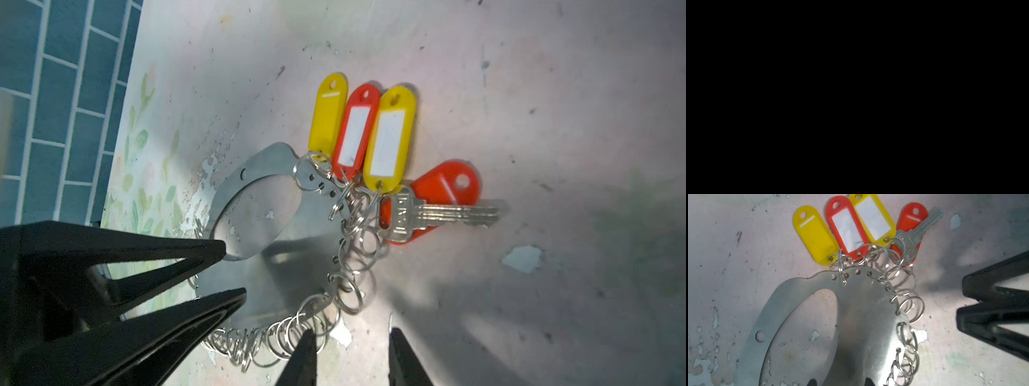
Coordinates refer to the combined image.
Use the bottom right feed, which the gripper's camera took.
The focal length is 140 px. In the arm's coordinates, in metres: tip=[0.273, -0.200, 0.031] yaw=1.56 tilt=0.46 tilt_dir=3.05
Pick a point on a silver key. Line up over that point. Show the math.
Silver key: pixel (916, 235)
Spot straight below the gripper: (836, 368)
Gap right in the image ≈ 0.065 m
Gap up in the image ≈ 0.102 m
Image right, in the arm's axes = (cos(yaw), sin(yaw)) = (cos(1.56), sin(1.56)) = (0.011, 1.000)
Image up, in the arm's axes = (-sin(yaw), cos(yaw)) = (-1.000, 0.011)
Move = gap right · image right + gap up · image up = 0.065 · (0.011, 1.000) + 0.102 · (-1.000, 0.011) = (-0.101, 0.066) m
Target = tip + move = (0.273, -0.200) + (-0.101, 0.066) = (0.172, -0.134) m
Distance to move = √((-0.101)² + 0.066²) = 0.121 m
Lined up before the move (within 0.02 m)? 0.121 ≥ 0.02, so no
